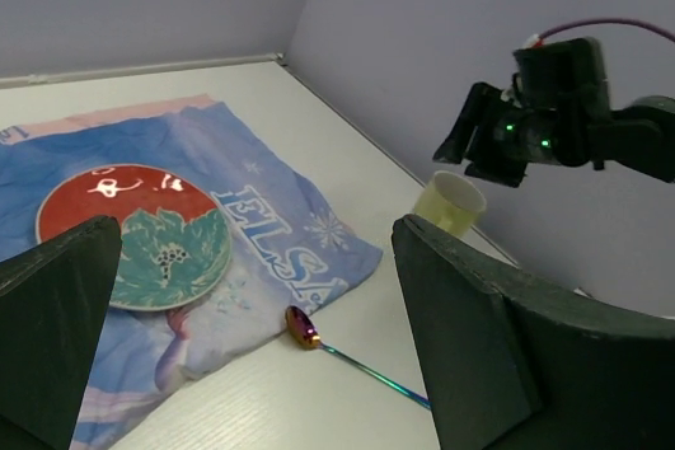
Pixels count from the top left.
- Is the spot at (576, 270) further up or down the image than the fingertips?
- The spot at (576, 270) is further down in the image.
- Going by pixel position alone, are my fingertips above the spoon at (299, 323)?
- Yes.
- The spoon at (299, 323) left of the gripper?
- no
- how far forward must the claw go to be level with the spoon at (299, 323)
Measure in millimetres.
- In the gripper's forward direction, the gap from the tips to the spoon at (299, 323) measures 124 millimeters.
